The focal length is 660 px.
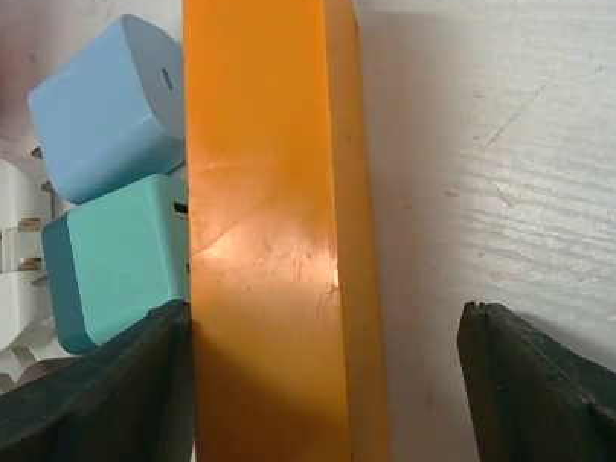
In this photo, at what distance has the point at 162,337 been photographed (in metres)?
0.121

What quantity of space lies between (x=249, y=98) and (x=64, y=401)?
0.071 m

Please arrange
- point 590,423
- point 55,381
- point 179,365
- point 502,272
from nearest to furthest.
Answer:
point 590,423 → point 55,381 → point 179,365 → point 502,272

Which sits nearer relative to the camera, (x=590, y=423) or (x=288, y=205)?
(x=590, y=423)

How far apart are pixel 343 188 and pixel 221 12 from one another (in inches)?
1.76

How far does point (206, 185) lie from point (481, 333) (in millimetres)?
63

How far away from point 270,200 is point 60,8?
0.517 feet

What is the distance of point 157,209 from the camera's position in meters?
0.178

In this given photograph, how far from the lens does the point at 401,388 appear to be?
0.166m

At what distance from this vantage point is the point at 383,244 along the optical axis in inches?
6.78

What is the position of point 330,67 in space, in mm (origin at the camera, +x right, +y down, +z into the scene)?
(5, -33, 134)

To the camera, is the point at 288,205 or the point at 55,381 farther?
the point at 288,205

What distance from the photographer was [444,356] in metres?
0.162

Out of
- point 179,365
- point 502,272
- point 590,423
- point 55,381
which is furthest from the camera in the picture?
point 502,272

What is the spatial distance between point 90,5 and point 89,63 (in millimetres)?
53

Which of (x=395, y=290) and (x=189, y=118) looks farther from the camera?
(x=395, y=290)

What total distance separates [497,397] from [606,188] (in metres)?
0.060

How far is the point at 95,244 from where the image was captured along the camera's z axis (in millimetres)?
186

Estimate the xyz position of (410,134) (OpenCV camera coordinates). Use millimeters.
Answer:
(27, -25, 172)

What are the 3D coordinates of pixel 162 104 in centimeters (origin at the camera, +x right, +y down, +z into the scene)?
(-4.0, -3.5, 18.7)

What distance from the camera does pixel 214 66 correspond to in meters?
0.138

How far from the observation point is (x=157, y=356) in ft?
0.384

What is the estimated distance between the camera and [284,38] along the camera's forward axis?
5.31 inches
